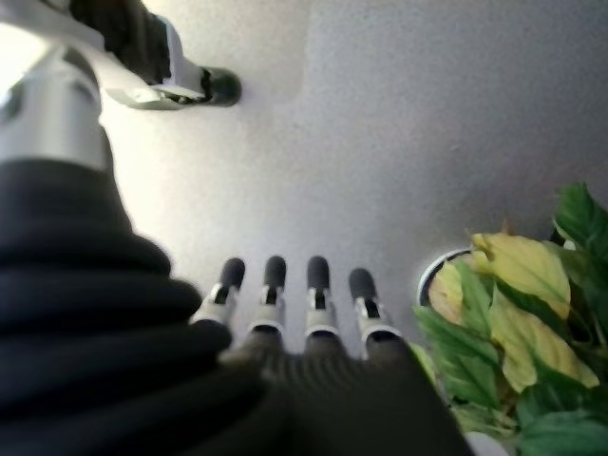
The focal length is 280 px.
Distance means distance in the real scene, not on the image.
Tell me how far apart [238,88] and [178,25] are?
0.350 ft

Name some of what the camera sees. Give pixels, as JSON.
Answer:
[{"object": "leafy potted plant", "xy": [514, 323]}, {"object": "floor", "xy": [398, 142]}]

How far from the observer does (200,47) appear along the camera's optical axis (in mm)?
391

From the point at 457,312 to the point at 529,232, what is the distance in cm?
31.1

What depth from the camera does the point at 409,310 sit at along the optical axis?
63.2 centimetres

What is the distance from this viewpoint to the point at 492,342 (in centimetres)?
35.0

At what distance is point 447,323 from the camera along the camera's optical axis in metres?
0.380

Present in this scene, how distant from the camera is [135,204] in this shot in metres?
0.465

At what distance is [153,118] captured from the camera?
42.0 centimetres

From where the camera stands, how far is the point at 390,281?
0.594m

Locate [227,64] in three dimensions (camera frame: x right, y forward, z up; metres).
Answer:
(-0.074, 0.405, 0.234)

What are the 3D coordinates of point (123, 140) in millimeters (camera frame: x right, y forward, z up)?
(-232, 424, 132)

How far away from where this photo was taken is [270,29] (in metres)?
0.399

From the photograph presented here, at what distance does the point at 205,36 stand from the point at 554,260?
1.695 feet
